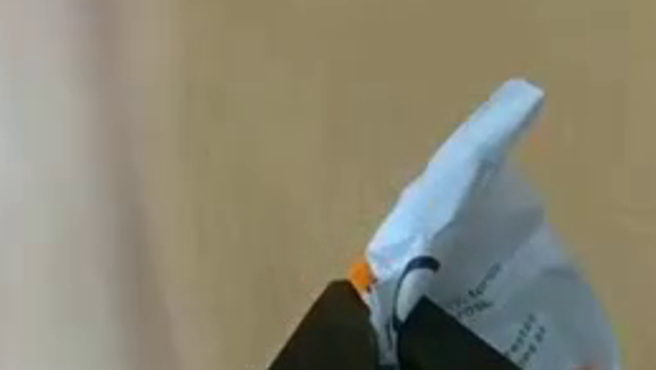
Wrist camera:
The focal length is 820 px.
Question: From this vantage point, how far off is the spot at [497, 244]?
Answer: 114 millimetres

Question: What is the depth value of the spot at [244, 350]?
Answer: 217 millimetres

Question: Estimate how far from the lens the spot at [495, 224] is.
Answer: 113 millimetres

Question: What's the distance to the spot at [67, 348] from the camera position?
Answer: 237 millimetres

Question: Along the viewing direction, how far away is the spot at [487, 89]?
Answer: 189 millimetres

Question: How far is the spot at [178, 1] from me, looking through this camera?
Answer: 210 millimetres

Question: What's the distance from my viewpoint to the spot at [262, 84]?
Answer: 204 millimetres

